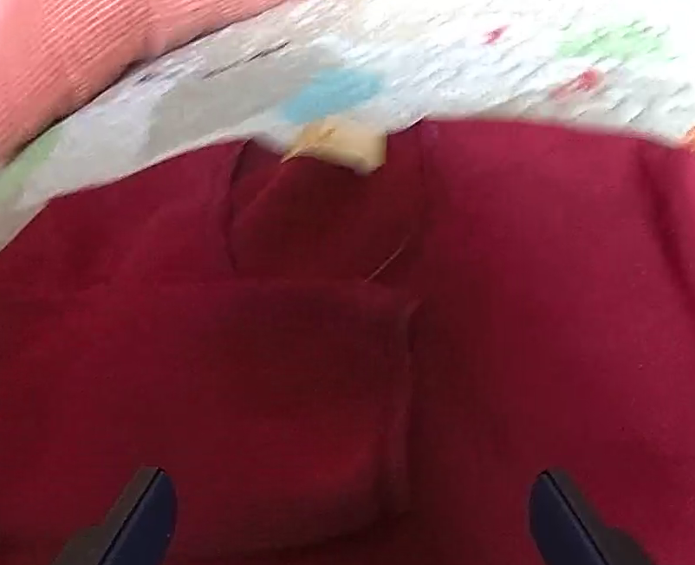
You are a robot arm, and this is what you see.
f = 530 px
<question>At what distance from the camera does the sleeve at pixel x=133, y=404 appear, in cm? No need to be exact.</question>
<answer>The depth is 17 cm.</answer>
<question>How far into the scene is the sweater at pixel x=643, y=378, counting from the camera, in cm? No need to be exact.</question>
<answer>The camera is 13 cm from the sweater at pixel x=643, y=378.</answer>
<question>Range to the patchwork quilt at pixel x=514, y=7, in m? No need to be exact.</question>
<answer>Looks like 0.31 m.</answer>
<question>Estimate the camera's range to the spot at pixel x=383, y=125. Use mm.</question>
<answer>I'd say 243 mm.</answer>
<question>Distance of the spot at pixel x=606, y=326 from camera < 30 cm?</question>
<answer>yep</answer>
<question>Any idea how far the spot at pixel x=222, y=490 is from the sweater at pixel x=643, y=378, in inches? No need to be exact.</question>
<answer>Roughly 5 in in a straight line.</answer>
